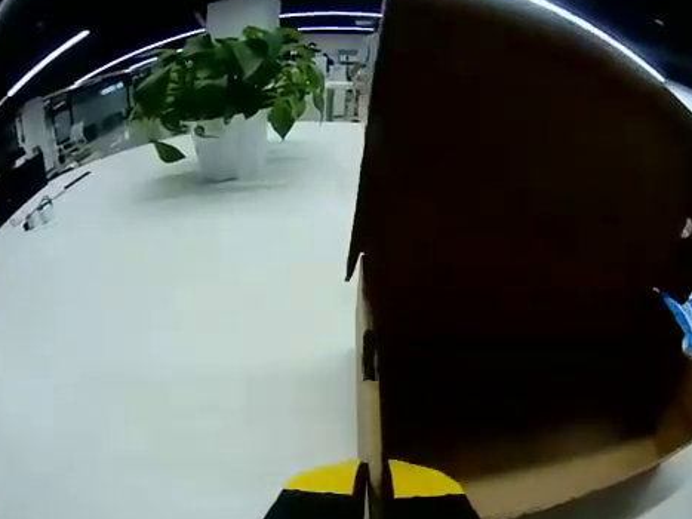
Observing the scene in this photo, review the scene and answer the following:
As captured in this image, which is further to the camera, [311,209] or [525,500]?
[311,209]

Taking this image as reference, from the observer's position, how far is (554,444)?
15.4cm

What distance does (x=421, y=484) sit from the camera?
7.2 cm

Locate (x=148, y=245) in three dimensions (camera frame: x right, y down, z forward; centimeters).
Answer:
(-27.8, -3.2, 37.9)

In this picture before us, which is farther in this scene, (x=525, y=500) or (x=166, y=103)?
(x=166, y=103)

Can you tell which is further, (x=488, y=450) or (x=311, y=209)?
(x=311, y=209)

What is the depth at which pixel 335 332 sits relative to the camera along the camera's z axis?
261 mm

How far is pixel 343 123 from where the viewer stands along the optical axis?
975mm

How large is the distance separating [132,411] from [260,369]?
119 mm

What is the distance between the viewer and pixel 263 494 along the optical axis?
5.85 inches

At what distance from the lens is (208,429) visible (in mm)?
183

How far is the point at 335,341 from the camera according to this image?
0.253 metres

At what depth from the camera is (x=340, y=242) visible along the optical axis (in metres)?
0.376

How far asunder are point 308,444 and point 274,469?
0.097 ft

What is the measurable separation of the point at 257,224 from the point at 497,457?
37.8cm

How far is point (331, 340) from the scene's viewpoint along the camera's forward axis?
254mm

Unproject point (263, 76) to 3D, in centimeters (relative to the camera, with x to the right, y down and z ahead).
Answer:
(-13.6, -29.8, 42.7)

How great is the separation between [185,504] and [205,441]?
0.164ft

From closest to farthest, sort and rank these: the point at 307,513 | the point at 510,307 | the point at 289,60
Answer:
1. the point at 307,513
2. the point at 510,307
3. the point at 289,60

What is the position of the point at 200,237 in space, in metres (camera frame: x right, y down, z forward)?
(-0.194, -0.035, 0.388)

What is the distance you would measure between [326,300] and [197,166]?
0.541 metres

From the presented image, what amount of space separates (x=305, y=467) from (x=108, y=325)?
25.8 cm

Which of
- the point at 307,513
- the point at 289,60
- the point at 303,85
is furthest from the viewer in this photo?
the point at 303,85
